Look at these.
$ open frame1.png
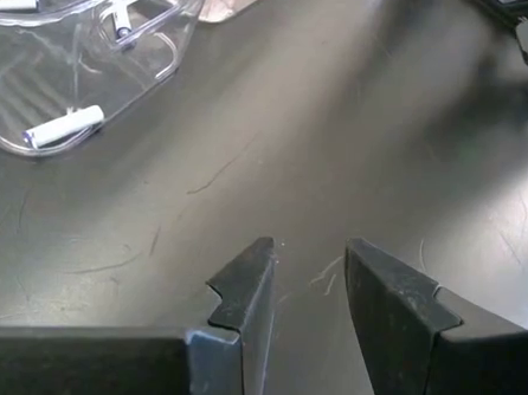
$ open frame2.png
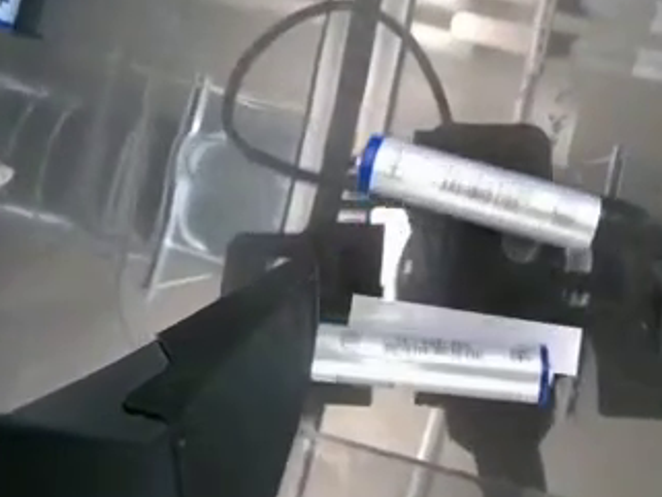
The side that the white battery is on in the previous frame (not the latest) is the left.
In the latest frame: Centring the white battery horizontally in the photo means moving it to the left.
